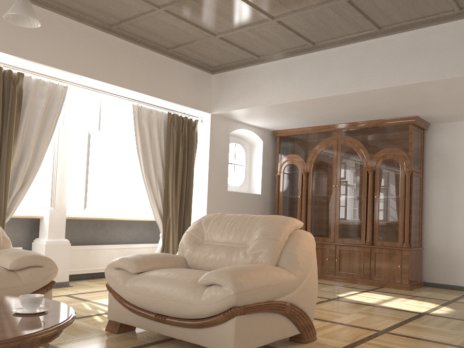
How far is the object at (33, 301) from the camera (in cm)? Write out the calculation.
Endpoints: (19, 297), (43, 297)
Actual size ≈ 11.4 cm
Apparent size = 43 - 19 = 24 px
Focal length ≈ 450 px
Depth = focal length * actual size / apparent size = 450 * 11.4 / 24 = 213.8 cm
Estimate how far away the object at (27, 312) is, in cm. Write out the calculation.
Endpoints: (13, 311), (48, 309)
Actual size ≈ 16.5 cm
Apparent size = sqrt((48 - 13)^2 + (311 - 309)^2) = 35 px
Depth = focal length * actual size / apparent size = 450 * 16.5 / 35 = 212.1 cm
